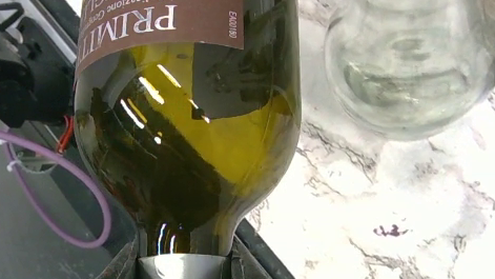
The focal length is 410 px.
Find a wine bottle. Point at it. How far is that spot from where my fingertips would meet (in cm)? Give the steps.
Where the fingertips would meet: pixel (189, 253), depth ≈ 14.9 cm
Wine bottle: pixel (187, 112), depth ≈ 10.6 cm
Ahead = object depth − fingertip depth = 10.6 − 14.9 = -4.3 cm
Right of the fingertips ≈ 0.1 cm
Down from the fingertips ≈ -4.2 cm
Distance = √(ahead² + right² + down²) = √((-4.3)² + 0.1² + (-4.2)²) = 6.0 cm
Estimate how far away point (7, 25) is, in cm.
47.1
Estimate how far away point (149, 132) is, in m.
0.108
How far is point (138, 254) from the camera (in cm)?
12.8
